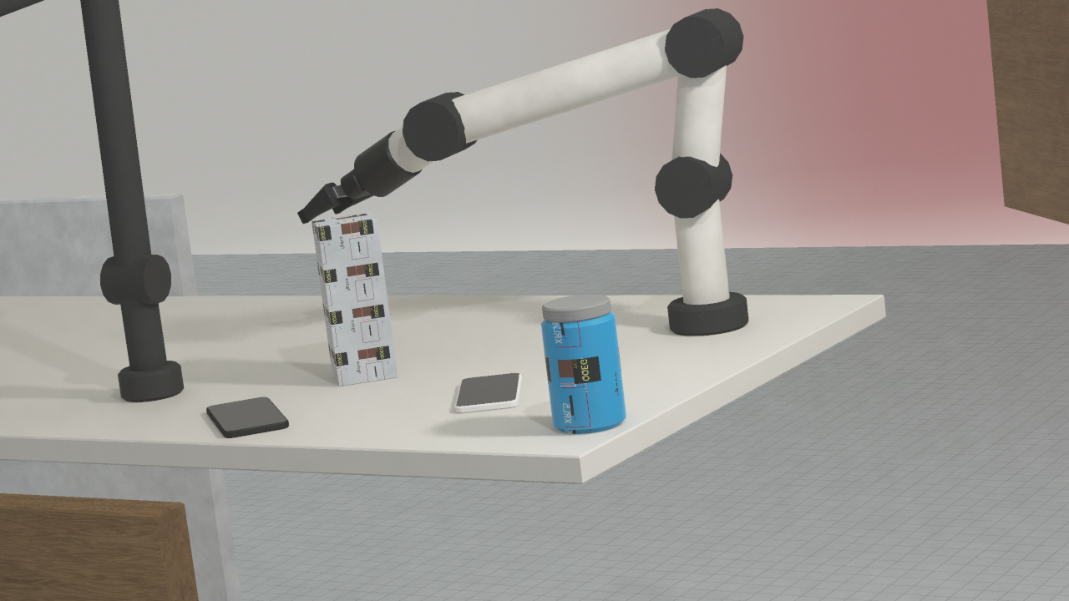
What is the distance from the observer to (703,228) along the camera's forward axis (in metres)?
3.211

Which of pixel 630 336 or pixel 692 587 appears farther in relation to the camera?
pixel 692 587

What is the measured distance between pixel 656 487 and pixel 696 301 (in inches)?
87.75

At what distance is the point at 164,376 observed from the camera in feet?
10.572

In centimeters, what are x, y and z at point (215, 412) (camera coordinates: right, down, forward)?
(-36.5, 12.9, 308.1)

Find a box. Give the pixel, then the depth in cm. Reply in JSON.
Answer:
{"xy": [354, 299], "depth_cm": 316.5}

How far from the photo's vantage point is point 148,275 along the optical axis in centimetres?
320.0

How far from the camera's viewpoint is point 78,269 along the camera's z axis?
4.897m

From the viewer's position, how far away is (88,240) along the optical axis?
4.869 meters

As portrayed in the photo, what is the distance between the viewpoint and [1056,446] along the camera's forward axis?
5.371m

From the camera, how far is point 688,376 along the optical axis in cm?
301.6

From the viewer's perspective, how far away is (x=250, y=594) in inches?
197.39

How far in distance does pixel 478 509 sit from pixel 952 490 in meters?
0.954

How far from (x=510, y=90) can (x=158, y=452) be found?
0.612m

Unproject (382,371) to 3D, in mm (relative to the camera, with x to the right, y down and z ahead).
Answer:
(-180, 84, 3185)

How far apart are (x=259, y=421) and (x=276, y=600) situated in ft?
6.564

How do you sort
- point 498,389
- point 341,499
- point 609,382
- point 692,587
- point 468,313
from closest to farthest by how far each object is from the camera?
point 609,382 < point 498,389 < point 468,313 < point 692,587 < point 341,499

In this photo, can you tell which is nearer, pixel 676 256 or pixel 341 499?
pixel 341 499
